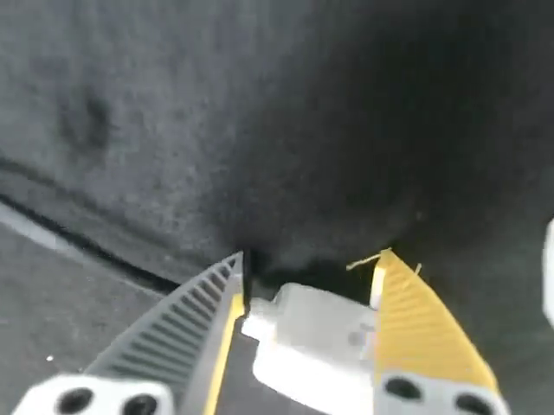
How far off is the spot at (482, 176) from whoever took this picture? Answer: around 9.5 cm
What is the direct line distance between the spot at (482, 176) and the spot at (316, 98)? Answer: around 4.6 cm
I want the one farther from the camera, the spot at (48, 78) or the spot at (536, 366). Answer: the spot at (536, 366)
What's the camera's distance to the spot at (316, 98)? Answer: around 8.2 cm
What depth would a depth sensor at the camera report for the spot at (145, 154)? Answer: around 8.9 cm
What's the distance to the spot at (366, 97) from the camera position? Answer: around 8.2 cm
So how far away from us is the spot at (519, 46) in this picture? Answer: around 7.4 cm
